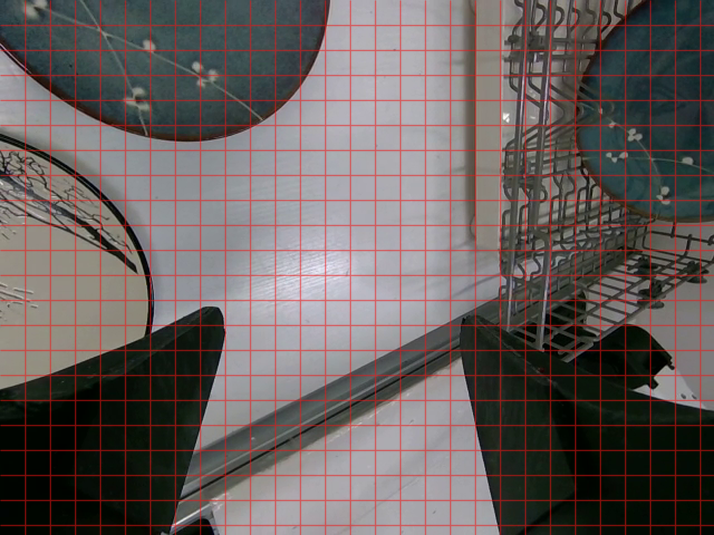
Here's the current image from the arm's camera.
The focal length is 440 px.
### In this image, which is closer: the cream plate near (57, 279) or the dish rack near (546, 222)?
the cream plate

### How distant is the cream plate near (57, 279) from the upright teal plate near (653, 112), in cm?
approximately 52.2 centimeters

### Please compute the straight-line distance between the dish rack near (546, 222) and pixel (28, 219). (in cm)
approximately 47.6 centimeters

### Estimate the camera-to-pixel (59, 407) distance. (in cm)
approximately 7.0 centimeters

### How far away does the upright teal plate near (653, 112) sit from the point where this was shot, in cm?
approximately 42.1 centimeters

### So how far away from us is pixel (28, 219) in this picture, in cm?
approximately 25.3 centimeters

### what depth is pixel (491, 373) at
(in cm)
approximately 11.5 centimeters

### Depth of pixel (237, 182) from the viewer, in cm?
approximately 32.8 centimeters

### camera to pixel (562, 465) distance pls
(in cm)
approximately 7.5 centimeters

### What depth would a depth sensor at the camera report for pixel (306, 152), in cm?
approximately 35.5 centimeters

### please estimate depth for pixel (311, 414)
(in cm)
approximately 43.6 centimeters

